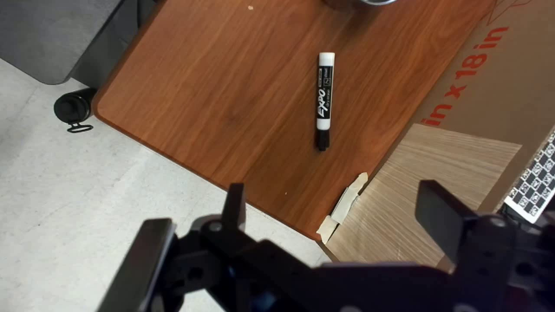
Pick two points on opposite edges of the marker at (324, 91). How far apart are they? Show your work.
True span ≈ 11.9 cm
Edge pixels: (321, 151), (326, 52)
Span in the image = sqrt((326 - 321)^2 + (151 - 52)^2) = 99 px
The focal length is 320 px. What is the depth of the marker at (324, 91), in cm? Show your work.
Depth = focal length * true span / span in the image = 320 * 11.9 / 99 = 38.5 cm
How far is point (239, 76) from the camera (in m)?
0.360
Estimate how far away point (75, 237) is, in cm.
104.0
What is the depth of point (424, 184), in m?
0.155
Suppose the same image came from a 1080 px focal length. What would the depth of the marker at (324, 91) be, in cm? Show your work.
Depth = focal length * true span / span in the image = 1080 * 11.9 / 99 = 129.8 cm
